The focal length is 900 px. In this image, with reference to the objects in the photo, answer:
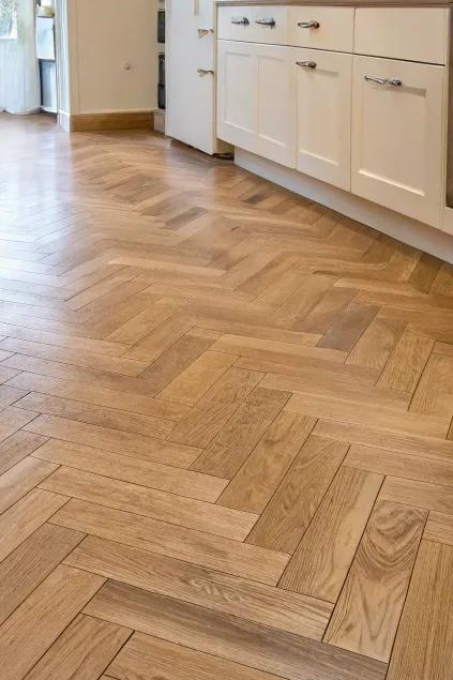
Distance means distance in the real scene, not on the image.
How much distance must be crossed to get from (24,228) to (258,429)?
1.88 meters

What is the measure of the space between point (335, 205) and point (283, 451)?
2161 mm

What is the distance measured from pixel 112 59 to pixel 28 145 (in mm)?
1109

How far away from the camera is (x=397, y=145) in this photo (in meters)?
3.05

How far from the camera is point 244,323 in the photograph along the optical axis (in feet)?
7.94

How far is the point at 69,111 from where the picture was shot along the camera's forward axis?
246 inches

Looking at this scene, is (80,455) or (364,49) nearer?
(80,455)

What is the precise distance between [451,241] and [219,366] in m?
1.19

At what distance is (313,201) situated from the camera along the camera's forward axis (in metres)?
3.94

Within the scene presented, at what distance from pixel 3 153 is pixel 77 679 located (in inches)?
176

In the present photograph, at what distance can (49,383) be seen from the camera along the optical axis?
6.66ft

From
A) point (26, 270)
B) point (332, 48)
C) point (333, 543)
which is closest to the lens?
point (333, 543)

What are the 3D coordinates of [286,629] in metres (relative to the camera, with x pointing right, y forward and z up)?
(0.08, 1.29, -0.37)

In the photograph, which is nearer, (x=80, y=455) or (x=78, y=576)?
(x=78, y=576)

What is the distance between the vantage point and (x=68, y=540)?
4.82ft

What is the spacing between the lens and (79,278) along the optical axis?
2.78m

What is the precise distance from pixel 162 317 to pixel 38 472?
849 mm

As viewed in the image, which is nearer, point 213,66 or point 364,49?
point 364,49

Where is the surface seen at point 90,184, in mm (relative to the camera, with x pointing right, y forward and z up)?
(-652, 4257, 744)

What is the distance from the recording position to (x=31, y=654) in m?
1.23

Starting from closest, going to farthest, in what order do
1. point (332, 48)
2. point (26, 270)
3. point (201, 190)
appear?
point (26, 270) → point (332, 48) → point (201, 190)

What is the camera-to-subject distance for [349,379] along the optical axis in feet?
6.85

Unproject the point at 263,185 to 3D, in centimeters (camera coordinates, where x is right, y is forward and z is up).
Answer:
(18, 432, 75)
